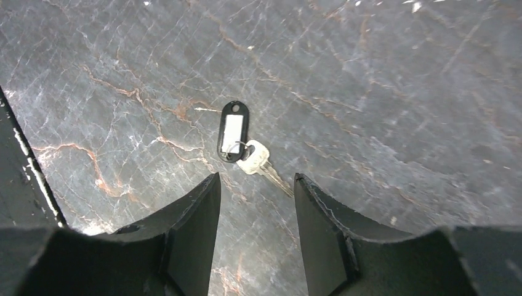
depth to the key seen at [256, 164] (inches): 8
